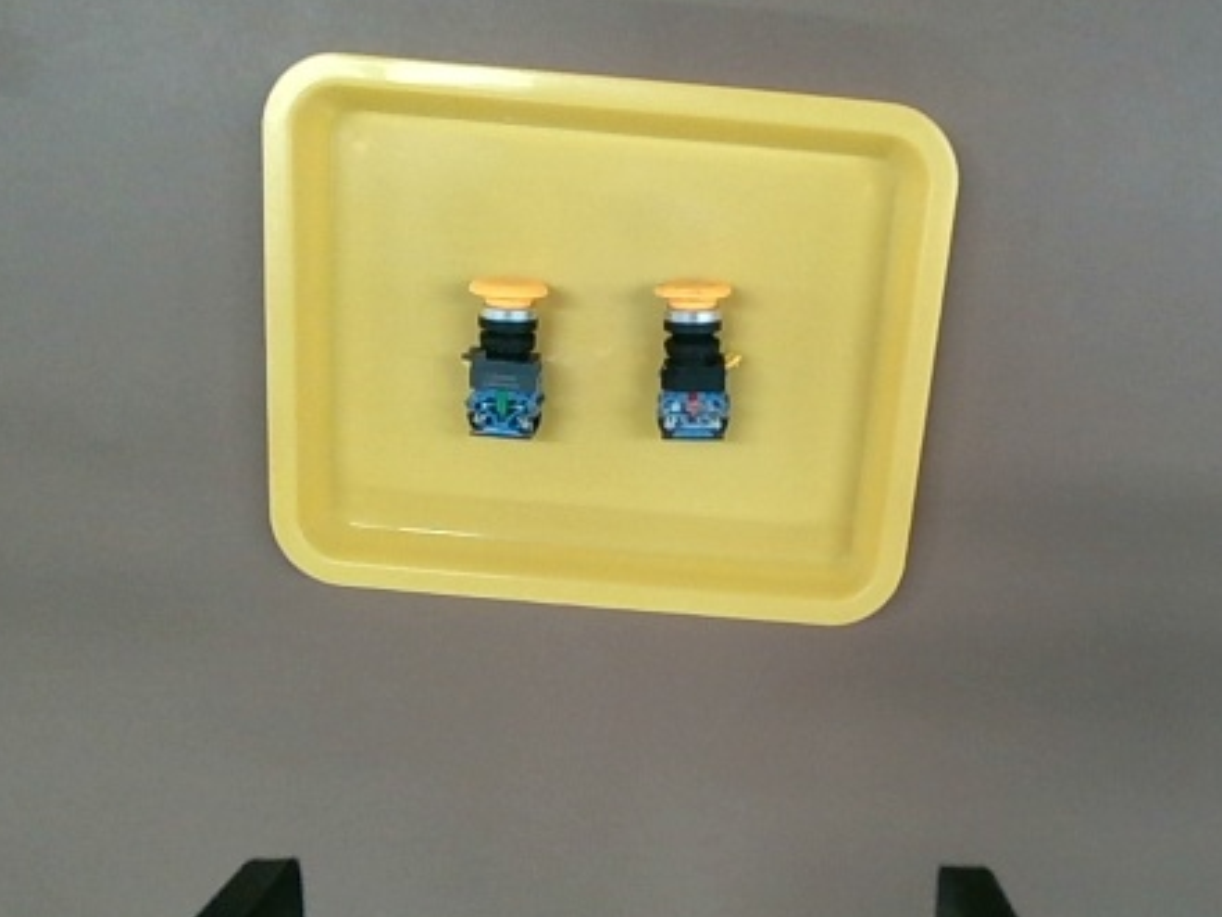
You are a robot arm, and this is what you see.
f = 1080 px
Need depth of the yellow tray from the camera. Answer: 54.1 centimeters
Planning a pinch grasp: is the yellow tray narrower than the 60 centimeters finger gap? (Y/N) Answer: Y
